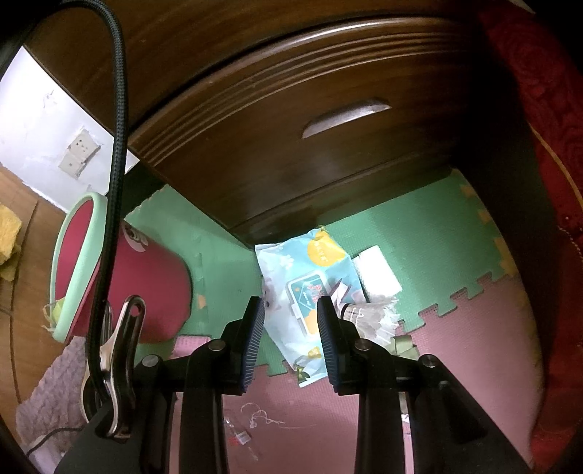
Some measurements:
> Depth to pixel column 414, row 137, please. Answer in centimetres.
22.9 centimetres
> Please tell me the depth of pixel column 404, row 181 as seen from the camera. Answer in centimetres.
31.5 centimetres
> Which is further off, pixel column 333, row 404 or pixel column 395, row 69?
Pixel column 333, row 404
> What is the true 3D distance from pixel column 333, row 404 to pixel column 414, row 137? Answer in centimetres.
39.3 centimetres
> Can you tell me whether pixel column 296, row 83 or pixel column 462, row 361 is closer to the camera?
Pixel column 296, row 83
